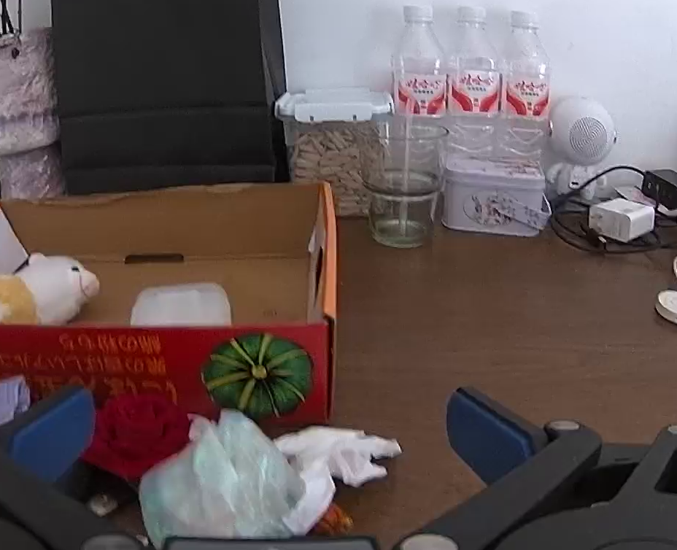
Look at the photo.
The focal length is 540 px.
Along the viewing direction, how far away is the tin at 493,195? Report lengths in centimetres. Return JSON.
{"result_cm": 52.8}
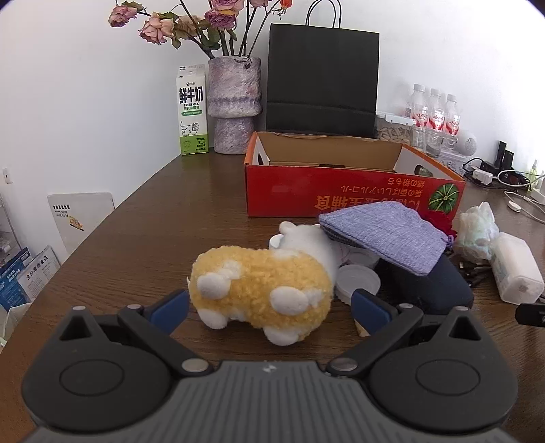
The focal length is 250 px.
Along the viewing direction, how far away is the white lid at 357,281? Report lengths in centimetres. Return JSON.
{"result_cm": 20.6}
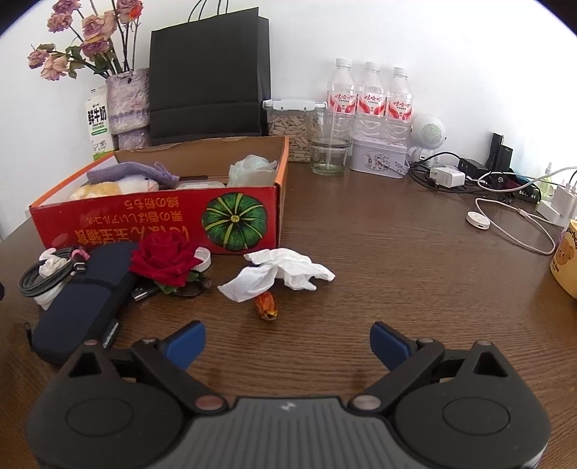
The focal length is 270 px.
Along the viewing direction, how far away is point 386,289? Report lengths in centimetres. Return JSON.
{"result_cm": 22.0}
